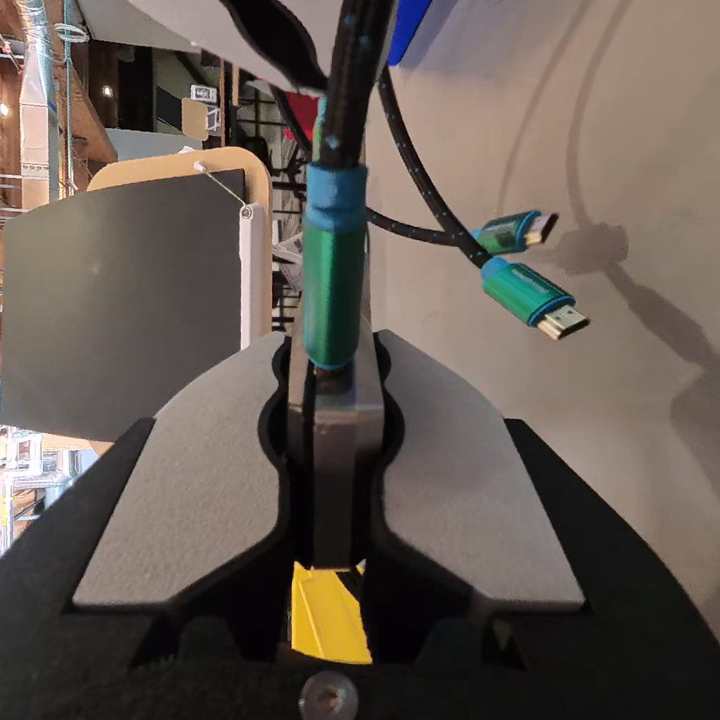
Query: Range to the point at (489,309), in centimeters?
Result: 28.3 cm
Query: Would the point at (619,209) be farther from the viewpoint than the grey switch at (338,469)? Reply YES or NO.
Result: YES
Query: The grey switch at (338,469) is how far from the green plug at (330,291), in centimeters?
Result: 3.1 cm
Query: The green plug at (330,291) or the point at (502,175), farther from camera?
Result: The point at (502,175)
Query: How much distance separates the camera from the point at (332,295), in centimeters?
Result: 7.9 cm
